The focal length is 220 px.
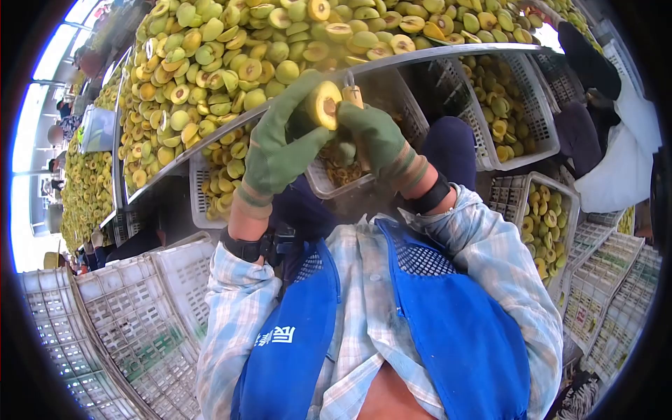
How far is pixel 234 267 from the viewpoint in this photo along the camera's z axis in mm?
257

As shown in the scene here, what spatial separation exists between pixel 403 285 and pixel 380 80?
67.6cm

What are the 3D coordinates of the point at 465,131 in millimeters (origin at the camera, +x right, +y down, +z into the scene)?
(244, -136, 350)

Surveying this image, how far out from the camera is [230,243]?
0.266 m

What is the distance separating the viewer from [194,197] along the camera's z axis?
0.668 meters

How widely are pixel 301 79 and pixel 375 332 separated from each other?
0.263 meters

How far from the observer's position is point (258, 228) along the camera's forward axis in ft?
0.868

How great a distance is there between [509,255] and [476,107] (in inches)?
19.08

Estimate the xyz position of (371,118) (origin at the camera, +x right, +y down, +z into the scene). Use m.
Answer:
(0.038, -0.099, 0.240)

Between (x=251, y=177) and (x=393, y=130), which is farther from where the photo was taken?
(x=393, y=130)

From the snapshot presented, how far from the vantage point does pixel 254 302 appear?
22.9 centimetres

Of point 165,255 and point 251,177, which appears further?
point 165,255

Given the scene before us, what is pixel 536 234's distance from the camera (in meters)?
0.500

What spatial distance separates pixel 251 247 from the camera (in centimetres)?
27.0

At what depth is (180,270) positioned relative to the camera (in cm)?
46.5

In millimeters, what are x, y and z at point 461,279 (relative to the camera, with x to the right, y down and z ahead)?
(138, 89, 205)

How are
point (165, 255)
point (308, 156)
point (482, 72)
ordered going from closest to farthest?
point (308, 156) → point (165, 255) → point (482, 72)

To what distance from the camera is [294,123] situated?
0.253 metres

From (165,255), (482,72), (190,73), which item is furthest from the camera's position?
(482,72)

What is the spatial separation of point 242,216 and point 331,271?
0.415ft

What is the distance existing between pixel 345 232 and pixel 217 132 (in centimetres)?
39.9

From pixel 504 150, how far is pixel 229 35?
874 mm

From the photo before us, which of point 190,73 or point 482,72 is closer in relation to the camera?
point 190,73
